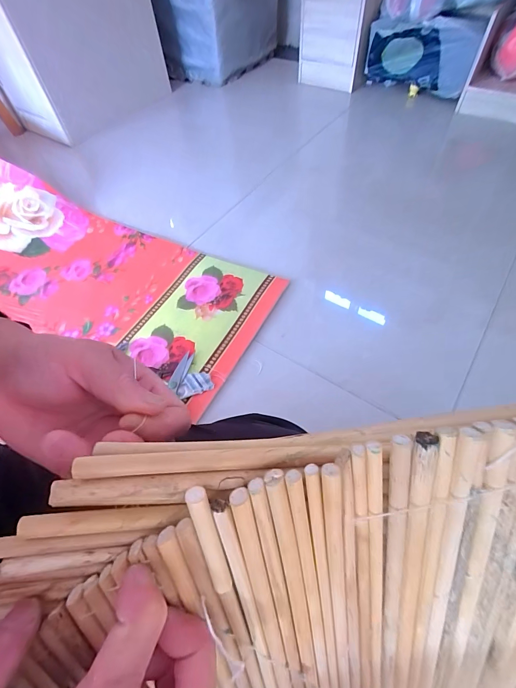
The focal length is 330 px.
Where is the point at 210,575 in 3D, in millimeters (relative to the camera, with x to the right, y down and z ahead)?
(-21, 100, 143)

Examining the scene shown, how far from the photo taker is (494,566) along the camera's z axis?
0.537 feet

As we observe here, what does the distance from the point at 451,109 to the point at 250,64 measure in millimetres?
1133

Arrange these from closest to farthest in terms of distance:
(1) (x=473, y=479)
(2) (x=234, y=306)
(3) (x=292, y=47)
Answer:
1. (1) (x=473, y=479)
2. (2) (x=234, y=306)
3. (3) (x=292, y=47)

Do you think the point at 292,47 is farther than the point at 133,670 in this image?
Yes

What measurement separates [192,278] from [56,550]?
798 millimetres

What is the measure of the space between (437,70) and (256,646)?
6.050 feet

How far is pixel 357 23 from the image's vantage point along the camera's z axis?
1.464m

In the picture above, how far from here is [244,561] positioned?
14.5 centimetres

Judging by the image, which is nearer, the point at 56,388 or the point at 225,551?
the point at 225,551

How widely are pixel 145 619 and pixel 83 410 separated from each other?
0.384 ft

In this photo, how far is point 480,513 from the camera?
0.147 m

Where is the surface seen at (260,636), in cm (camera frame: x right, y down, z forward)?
(0.1, 14.9, 16.8)

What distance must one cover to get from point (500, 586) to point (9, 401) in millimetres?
286

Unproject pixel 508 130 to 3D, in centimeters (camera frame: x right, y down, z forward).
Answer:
(103.4, -88.0, 135.7)

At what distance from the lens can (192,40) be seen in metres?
1.534

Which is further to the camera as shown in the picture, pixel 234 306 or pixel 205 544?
pixel 234 306

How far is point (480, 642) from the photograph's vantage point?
0.192 m

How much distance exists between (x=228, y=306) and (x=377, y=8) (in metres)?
1.584

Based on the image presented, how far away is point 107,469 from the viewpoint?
0.133 metres

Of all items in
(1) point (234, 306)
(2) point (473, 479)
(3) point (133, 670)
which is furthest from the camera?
(1) point (234, 306)

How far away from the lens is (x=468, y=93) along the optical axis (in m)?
1.295

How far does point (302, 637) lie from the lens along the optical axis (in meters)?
0.169
